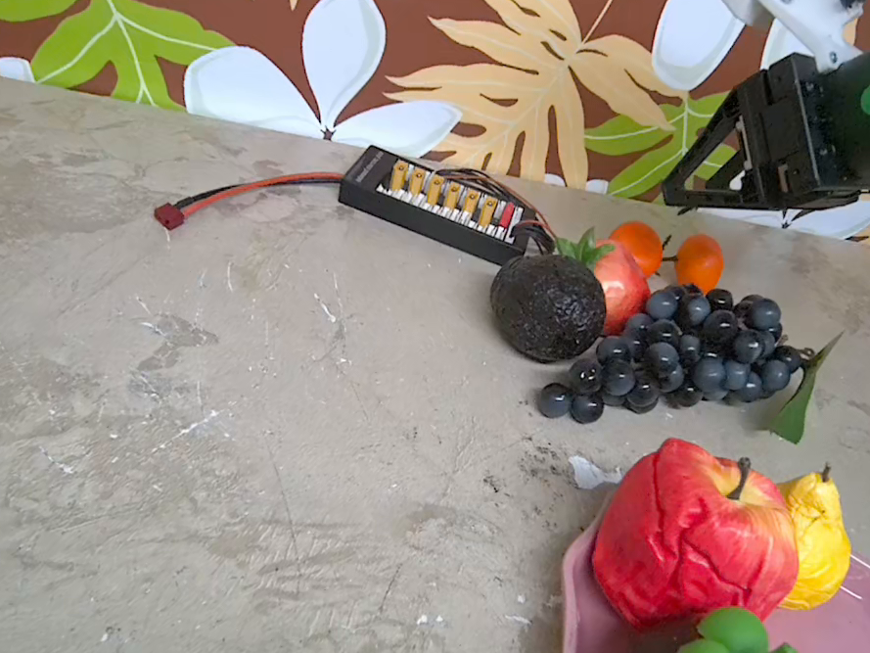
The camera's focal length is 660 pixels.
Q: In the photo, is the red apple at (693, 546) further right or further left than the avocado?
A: right
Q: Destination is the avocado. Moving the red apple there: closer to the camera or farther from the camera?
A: farther
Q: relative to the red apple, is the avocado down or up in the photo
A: up
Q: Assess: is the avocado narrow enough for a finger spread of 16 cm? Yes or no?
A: yes
